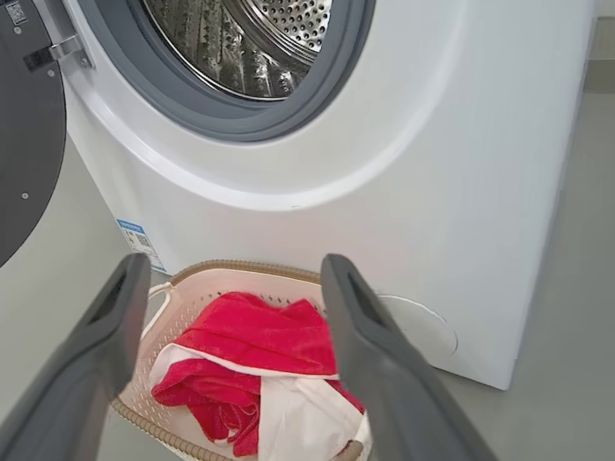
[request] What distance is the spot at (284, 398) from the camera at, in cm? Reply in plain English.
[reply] From where the picture was taken, the spot at (284, 398) is about 47.6 cm away.
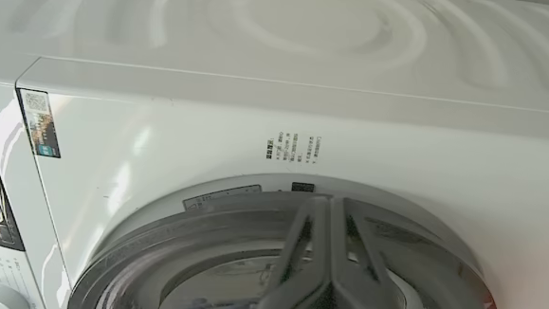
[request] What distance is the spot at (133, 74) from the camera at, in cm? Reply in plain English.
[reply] From where the picture was taken, the spot at (133, 74) is about 42.0 cm away.
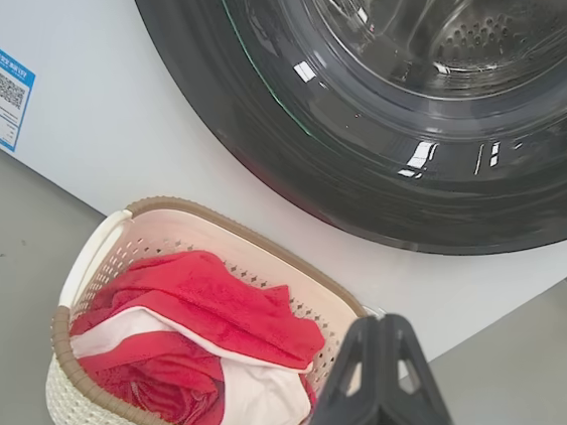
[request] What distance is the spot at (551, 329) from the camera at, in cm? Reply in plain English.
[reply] From where the picture was taken, the spot at (551, 329) is about 105.5 cm away.
